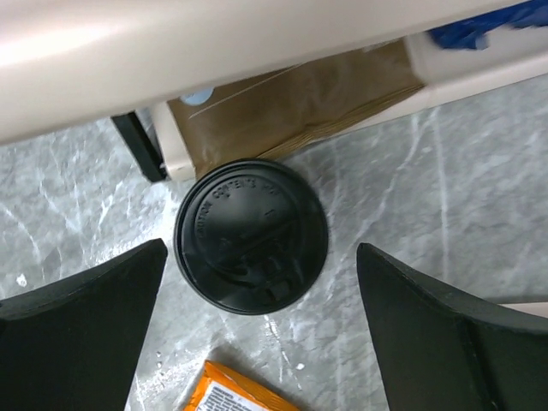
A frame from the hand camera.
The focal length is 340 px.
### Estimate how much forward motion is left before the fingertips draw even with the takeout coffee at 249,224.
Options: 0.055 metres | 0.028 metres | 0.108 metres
0.028 metres

